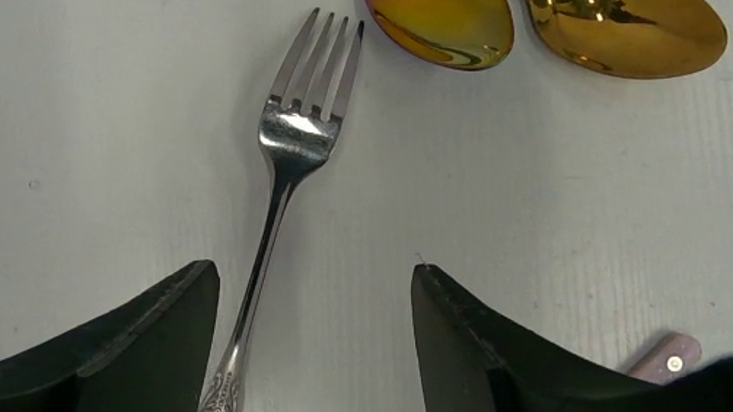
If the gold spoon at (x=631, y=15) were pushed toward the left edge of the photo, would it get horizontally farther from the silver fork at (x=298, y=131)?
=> no
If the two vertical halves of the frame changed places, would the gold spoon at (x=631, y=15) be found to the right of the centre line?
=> no
